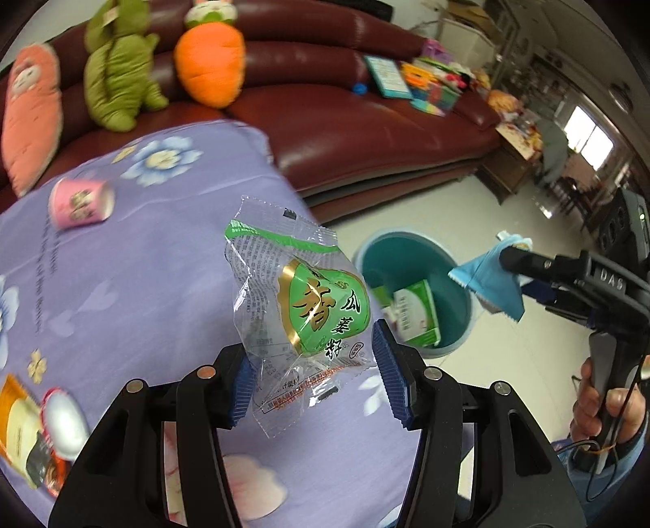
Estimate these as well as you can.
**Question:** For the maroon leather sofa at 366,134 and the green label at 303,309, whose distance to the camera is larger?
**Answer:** The maroon leather sofa is further away.

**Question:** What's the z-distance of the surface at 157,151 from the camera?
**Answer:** I'd estimate 33.9 cm.

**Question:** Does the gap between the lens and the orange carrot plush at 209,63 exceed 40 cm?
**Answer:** yes

